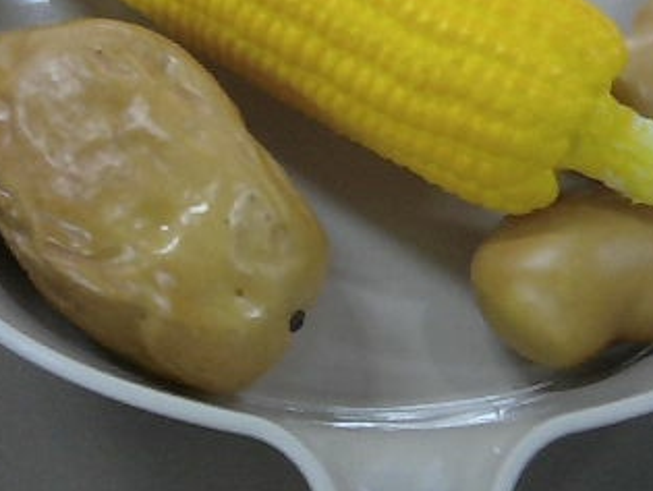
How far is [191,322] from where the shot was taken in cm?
17.7

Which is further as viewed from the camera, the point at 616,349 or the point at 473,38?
the point at 616,349

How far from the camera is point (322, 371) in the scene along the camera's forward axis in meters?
0.216

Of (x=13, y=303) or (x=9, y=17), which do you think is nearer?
(x=13, y=303)

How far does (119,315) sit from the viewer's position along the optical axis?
177mm

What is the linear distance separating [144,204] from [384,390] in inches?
2.82

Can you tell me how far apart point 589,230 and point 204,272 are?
0.080 metres

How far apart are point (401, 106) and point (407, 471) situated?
0.241ft

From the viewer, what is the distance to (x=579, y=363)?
20.5 cm

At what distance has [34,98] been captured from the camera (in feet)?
0.609

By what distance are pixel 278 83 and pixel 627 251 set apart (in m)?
0.081

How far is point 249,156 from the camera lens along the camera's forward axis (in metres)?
0.186

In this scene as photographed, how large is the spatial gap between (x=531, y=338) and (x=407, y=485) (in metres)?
0.056

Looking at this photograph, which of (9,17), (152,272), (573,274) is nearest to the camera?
(152,272)

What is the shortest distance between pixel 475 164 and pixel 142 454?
10.0 cm

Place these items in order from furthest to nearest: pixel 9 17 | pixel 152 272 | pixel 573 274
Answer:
pixel 9 17
pixel 573 274
pixel 152 272

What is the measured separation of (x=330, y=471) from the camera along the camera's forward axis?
15.8 cm

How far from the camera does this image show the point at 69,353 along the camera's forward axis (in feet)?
0.559

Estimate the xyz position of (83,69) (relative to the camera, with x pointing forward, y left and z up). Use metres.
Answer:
(0.186, 0.047, 0.034)

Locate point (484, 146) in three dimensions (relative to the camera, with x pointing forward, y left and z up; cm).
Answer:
(19.0, -3.1, 2.0)

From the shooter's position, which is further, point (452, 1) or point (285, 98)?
point (285, 98)

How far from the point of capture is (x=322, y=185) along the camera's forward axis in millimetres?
229

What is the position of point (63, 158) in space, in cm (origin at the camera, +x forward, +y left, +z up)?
(18.2, 4.9, 1.6)
